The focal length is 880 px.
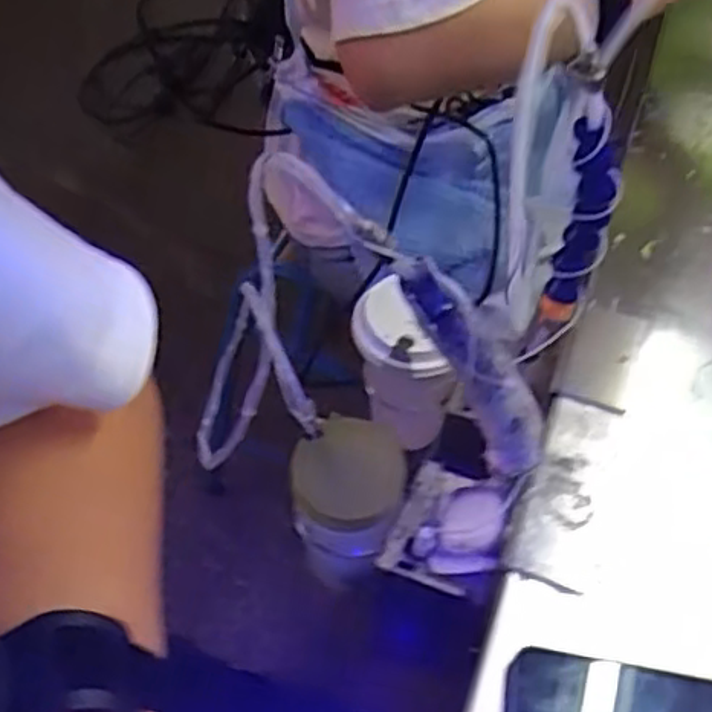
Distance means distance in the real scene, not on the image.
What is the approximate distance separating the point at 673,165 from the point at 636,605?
445mm

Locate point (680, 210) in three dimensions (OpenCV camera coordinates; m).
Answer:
(0.294, -0.132, 0.802)

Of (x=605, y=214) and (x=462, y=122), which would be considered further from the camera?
(x=462, y=122)

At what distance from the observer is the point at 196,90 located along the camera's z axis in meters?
0.73

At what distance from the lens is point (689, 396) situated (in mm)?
589

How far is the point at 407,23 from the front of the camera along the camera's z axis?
535 millimetres

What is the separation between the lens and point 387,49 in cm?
55.1

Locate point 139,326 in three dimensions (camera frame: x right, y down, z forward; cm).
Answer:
(-7.8, -1.1, 31.4)

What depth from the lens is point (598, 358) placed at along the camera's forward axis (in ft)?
1.99

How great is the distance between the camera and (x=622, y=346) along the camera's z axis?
61.1 centimetres

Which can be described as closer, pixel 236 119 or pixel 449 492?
pixel 449 492

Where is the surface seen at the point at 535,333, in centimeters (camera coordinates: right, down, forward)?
(13.2, -1.6, 64.4)

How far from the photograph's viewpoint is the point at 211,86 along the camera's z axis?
2.333 feet

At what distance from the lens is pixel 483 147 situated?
804 millimetres

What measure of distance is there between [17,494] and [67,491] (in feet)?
0.06

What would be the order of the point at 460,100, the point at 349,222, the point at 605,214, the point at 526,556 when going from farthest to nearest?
the point at 460,100, the point at 605,214, the point at 526,556, the point at 349,222

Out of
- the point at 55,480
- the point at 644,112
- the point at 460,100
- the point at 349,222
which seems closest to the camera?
the point at 55,480

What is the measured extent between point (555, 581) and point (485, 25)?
13.12 inches

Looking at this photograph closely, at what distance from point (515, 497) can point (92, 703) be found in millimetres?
343

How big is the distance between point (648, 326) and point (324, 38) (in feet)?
1.28

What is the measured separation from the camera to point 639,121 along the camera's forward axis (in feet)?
2.81

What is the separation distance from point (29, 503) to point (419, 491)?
33.4 centimetres

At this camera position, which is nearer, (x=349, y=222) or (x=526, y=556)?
(x=349, y=222)
